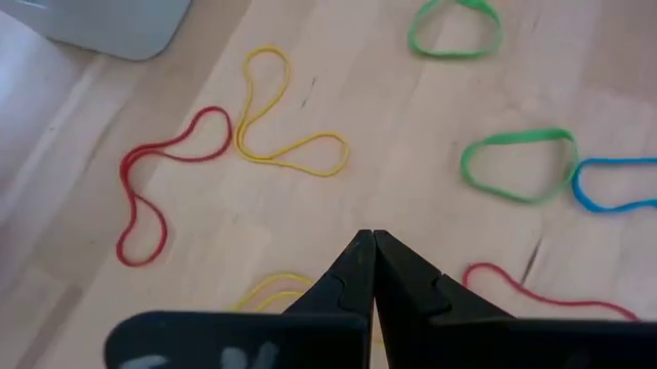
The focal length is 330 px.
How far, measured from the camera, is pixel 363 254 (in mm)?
85

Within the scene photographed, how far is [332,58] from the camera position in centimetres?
23.3

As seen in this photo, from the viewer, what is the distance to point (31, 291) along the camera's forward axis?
0.21 meters

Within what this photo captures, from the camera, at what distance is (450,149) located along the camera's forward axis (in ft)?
0.69

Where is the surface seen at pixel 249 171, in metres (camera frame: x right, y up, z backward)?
(-0.053, 0.011, -0.215)

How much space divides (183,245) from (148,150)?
7.2 cm

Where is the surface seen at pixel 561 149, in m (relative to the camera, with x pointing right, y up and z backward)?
(0.142, 0.024, -0.203)

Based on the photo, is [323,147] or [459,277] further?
[323,147]

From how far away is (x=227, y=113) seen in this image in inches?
8.97

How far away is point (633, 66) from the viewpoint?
213 millimetres

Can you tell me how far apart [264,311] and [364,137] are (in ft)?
0.40

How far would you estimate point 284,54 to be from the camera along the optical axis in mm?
237

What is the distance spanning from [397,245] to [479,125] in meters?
0.15

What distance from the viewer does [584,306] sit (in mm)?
180

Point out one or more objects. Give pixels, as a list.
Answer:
- yellow band (246, 123)
- red band (128, 164)

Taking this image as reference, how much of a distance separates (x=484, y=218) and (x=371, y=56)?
131mm

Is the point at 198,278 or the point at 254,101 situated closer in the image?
the point at 198,278
